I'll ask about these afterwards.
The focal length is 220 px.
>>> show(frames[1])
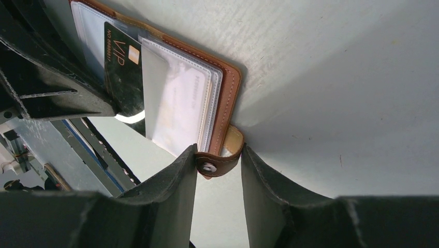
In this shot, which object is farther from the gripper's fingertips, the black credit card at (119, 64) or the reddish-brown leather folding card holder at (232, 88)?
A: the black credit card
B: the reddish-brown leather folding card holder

A

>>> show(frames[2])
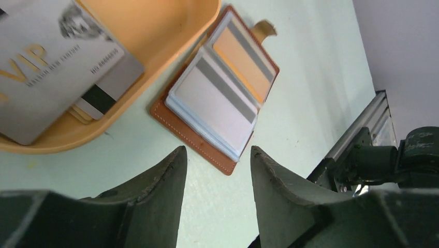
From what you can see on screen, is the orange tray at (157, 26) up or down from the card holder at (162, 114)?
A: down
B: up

B

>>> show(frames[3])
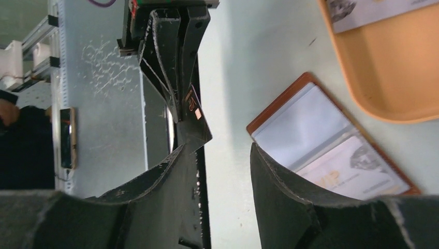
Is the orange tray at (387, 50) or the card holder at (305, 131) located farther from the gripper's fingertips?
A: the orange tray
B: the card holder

A

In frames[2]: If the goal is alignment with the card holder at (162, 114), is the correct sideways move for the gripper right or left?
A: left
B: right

A

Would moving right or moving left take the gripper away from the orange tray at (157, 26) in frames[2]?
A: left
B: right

B

